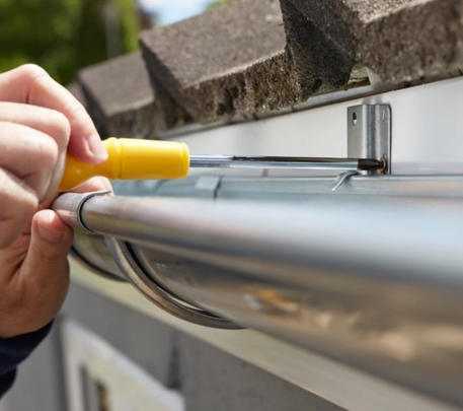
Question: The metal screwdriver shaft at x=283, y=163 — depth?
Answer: 29.6 inches

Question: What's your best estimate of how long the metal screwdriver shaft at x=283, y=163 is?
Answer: 4.6 inches

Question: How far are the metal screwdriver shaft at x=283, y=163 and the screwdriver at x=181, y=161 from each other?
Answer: 2.5 inches

